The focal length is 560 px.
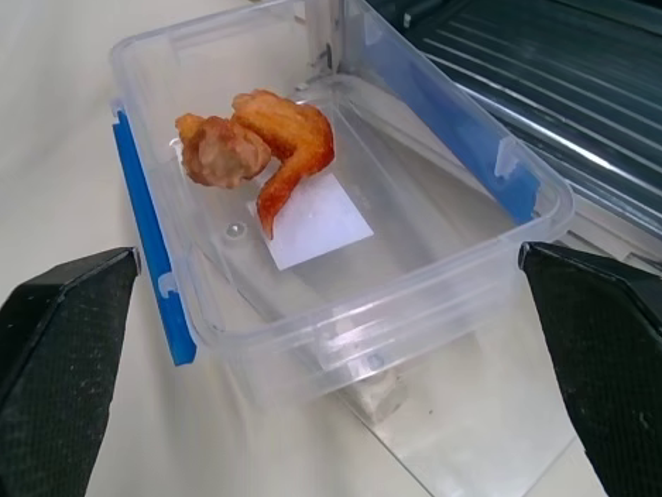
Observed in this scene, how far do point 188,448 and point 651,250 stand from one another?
223mm

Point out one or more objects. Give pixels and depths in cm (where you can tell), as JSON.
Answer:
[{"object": "wire rack", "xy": [599, 61]}, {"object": "golden pastry", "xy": [253, 147], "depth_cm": 28.6}]

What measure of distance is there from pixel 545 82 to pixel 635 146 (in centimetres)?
7.0

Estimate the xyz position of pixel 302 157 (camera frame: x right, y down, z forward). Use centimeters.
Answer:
(-1.5, -4.7, 28.5)

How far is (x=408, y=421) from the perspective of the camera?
241 mm

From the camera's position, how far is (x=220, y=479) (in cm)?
23.1

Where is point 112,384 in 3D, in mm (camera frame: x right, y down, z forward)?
(-35, 22, 89)

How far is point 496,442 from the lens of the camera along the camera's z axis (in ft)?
0.761

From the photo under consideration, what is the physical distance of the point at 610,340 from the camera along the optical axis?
7.8 centimetres

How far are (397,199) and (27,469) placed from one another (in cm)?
27.2

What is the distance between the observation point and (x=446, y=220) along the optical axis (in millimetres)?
306

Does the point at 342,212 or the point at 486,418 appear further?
the point at 342,212

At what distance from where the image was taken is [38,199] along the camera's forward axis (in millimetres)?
348

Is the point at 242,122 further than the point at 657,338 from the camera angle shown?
Yes

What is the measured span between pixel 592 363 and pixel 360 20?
0.915 ft

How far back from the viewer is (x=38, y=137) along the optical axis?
0.388 meters

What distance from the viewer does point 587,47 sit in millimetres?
360
